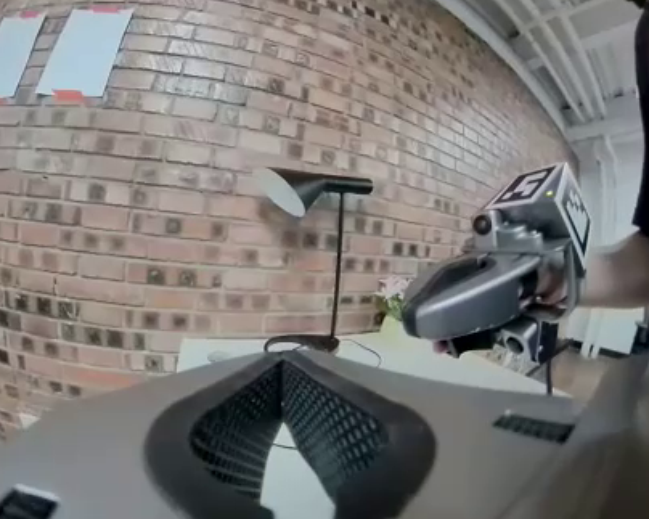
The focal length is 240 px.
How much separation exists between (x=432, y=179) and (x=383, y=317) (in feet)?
1.75

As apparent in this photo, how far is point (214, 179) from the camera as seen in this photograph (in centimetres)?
52.7

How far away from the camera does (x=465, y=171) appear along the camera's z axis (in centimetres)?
97.2

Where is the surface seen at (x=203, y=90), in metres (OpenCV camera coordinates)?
(-0.294, -0.430, 0.475)

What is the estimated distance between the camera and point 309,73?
0.60 m

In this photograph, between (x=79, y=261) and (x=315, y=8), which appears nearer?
(x=79, y=261)

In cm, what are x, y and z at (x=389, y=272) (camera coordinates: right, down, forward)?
(21.7, 4.4, 82.0)

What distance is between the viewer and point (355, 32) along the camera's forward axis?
0.65 metres

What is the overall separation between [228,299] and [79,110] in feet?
2.07

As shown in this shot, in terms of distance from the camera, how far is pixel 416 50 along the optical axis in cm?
79.1

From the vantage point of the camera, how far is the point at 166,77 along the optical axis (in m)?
0.42

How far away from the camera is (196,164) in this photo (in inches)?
19.75

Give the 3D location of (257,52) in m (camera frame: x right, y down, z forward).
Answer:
(-0.164, -0.581, 0.520)

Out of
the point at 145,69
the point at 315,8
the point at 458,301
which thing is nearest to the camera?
the point at 458,301

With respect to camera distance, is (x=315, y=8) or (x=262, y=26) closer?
(x=262, y=26)

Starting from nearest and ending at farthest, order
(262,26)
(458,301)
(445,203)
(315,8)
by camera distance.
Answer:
(458,301)
(262,26)
(315,8)
(445,203)

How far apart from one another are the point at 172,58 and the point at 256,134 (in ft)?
1.03

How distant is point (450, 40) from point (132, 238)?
158.2 cm

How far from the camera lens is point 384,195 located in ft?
2.53

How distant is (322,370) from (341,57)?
88.3 centimetres

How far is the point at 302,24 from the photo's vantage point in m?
0.56

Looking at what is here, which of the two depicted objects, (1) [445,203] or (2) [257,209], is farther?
(1) [445,203]

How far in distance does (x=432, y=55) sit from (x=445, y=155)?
0.47 metres
